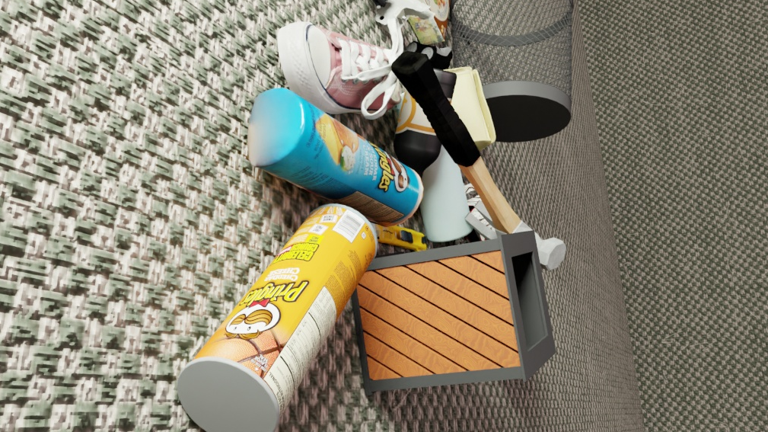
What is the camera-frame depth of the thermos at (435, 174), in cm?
93.2
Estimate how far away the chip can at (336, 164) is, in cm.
67.9
